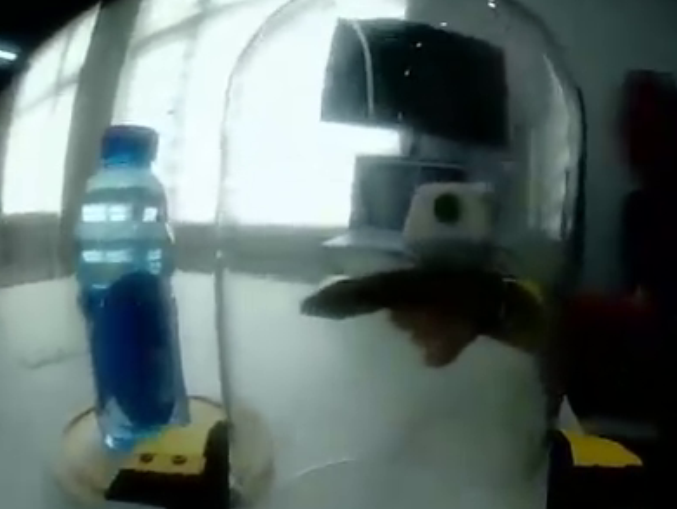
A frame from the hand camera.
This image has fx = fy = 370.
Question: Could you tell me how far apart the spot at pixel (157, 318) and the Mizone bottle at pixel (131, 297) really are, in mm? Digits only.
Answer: 21

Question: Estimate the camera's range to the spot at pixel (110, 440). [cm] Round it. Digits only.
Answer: 20

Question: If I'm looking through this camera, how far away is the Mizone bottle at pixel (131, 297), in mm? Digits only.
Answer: 187

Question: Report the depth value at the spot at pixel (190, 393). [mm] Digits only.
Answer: 358

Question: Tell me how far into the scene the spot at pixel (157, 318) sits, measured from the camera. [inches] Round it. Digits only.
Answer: 8

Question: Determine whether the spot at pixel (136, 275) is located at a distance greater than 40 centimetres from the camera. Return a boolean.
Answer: false

